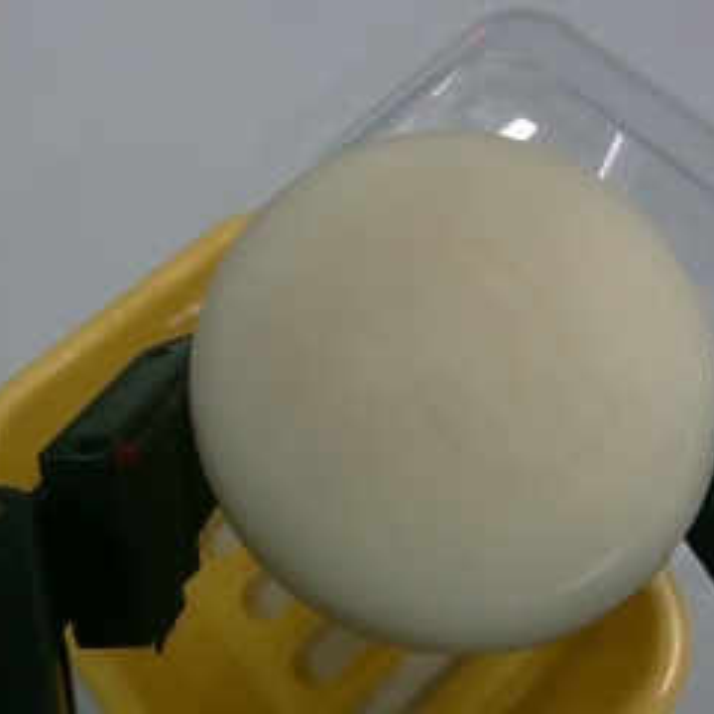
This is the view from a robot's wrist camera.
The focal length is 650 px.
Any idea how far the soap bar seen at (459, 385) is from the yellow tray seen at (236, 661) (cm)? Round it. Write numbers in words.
ten centimetres
